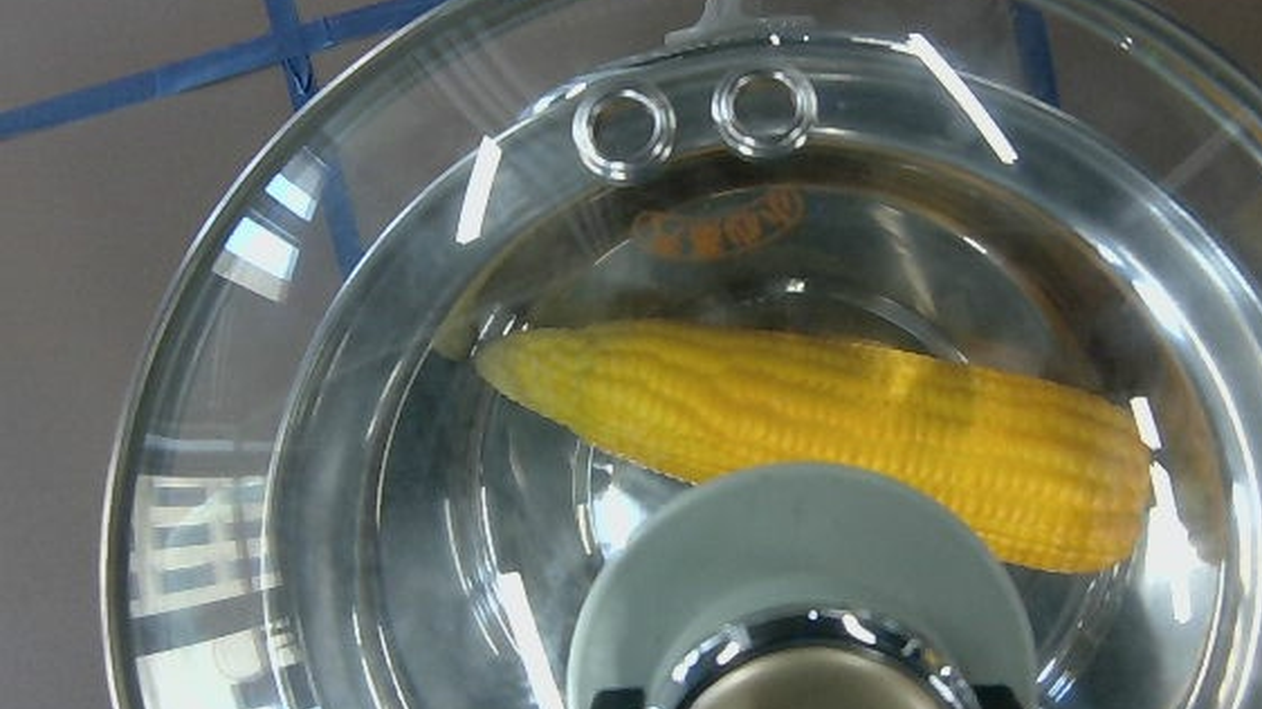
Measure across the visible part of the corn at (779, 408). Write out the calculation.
Real size ≈ 16.4 cm
Opposite edges: (500, 338), (1147, 501)
Size in the image = sqrt((1147 - 500)^2 + (501 - 338)^2) = 667 px
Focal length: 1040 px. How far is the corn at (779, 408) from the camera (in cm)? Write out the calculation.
Depth = focal length * real size / size in the image = 1040 * 16.4 / 667 = 25.6 cm
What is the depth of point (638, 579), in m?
0.149
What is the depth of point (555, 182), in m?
0.207
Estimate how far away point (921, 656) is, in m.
0.129
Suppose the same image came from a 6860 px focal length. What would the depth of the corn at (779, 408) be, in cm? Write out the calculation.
Depth = focal length * real size / size in the image = 6860 * 16.4 / 667 = 168.7 cm
